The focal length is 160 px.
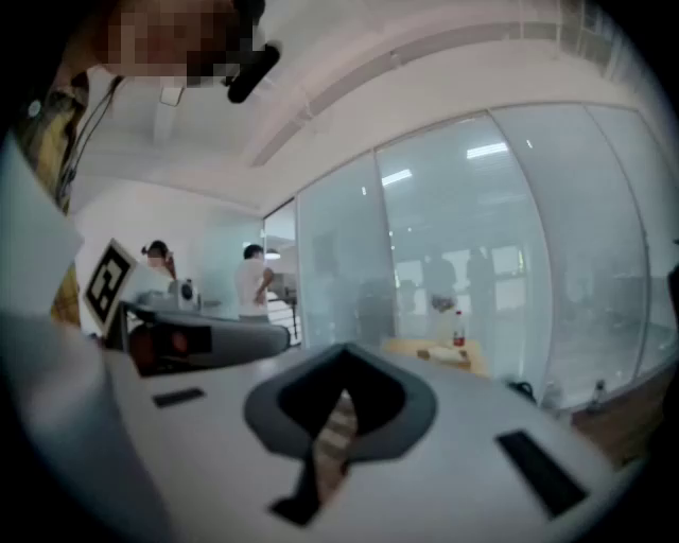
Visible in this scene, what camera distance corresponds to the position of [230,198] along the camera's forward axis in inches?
82.22

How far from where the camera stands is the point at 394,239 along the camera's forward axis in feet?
3.626

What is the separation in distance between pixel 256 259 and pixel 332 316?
99.9cm

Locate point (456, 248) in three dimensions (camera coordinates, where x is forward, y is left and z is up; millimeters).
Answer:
(849, -706, 115)

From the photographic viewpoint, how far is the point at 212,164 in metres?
1.899

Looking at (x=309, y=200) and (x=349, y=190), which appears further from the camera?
(x=309, y=200)

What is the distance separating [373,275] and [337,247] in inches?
16.74

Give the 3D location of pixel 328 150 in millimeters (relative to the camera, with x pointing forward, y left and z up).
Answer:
(1559, 147, 1326)

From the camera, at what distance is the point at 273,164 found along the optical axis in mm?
2295

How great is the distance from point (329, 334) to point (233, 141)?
309.0cm

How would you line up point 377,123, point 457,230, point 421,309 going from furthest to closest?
1. point 377,123
2. point 421,309
3. point 457,230

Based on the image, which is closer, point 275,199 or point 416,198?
point 416,198

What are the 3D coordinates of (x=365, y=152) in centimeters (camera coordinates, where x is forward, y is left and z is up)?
(123.2, -21.5, 102.8)

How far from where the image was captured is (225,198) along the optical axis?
2.025m

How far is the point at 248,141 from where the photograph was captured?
75.06 inches

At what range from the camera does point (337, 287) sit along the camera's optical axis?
4.585 ft

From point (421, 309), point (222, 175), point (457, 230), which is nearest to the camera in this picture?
point (457, 230)

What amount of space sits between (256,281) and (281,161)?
191.6 cm

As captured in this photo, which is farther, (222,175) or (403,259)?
(222,175)

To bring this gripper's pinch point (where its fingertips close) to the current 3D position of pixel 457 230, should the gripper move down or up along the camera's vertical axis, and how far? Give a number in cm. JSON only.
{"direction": "up", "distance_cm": 28.0}

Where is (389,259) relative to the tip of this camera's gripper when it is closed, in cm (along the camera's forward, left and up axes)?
(101.2, -35.6, 11.2)

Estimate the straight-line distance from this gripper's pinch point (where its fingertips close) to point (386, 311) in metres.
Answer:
1.104

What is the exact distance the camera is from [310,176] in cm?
170.2

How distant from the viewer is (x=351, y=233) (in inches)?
52.12

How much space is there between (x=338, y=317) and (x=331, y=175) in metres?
1.388

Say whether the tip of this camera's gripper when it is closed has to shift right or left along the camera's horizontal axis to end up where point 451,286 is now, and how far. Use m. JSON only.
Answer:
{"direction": "right", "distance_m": 0.683}

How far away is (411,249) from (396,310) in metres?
0.436
